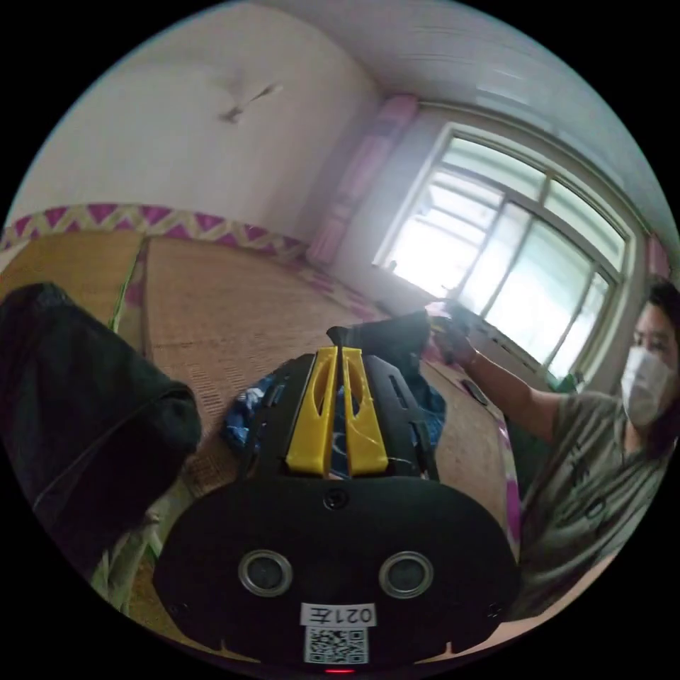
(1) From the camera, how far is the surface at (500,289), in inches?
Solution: 60.0 inches
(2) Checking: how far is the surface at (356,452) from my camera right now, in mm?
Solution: 65 millimeters
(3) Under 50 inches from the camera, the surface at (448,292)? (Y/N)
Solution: N
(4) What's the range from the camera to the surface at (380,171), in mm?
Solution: 1677 millimeters
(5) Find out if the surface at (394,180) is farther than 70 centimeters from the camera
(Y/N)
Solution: Y
